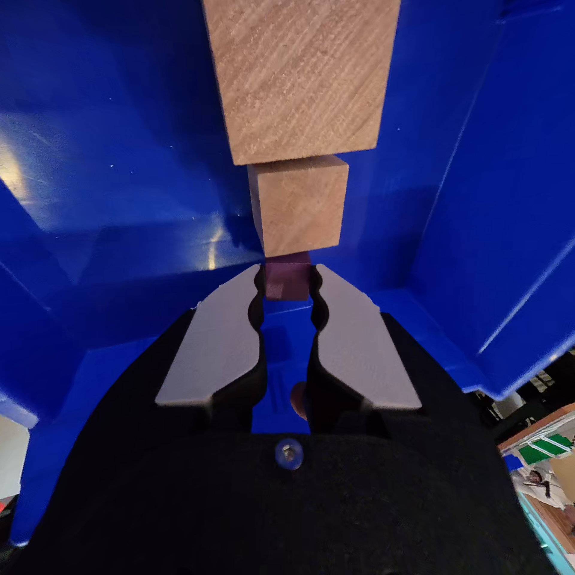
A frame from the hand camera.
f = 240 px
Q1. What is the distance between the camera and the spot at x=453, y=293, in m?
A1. 0.171 m

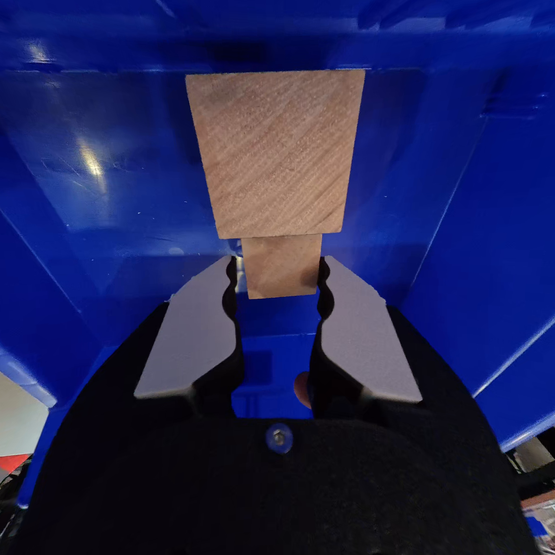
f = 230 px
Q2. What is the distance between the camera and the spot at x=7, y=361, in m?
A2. 0.136 m

